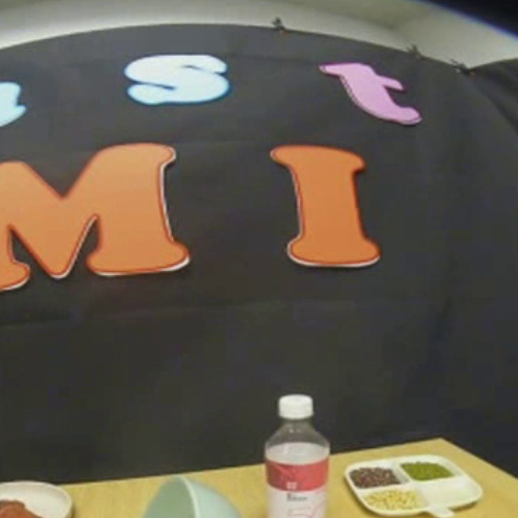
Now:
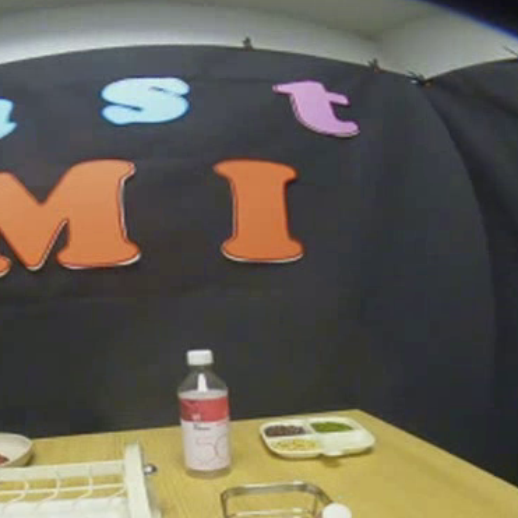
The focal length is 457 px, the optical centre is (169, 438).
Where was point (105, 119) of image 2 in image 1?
[132, 99]
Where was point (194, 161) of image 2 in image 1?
[245, 145]
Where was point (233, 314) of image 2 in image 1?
[304, 331]
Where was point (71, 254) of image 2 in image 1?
[104, 258]
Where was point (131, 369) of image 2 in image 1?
[188, 399]
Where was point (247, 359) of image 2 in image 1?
[324, 386]
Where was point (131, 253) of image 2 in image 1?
[179, 256]
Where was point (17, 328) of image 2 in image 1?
[43, 351]
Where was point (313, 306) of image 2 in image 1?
[395, 319]
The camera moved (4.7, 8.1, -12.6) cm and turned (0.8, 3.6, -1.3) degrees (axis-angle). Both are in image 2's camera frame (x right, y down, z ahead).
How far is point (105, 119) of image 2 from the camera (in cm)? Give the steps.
In image 1: (132, 99)
Lens distortion: too large to triangulate
Depth by eye ≈ 62.4 cm
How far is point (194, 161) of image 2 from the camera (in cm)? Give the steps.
In image 1: (245, 145)
Lens distortion: too large to triangulate
Depth by eye ≈ 65.9 cm
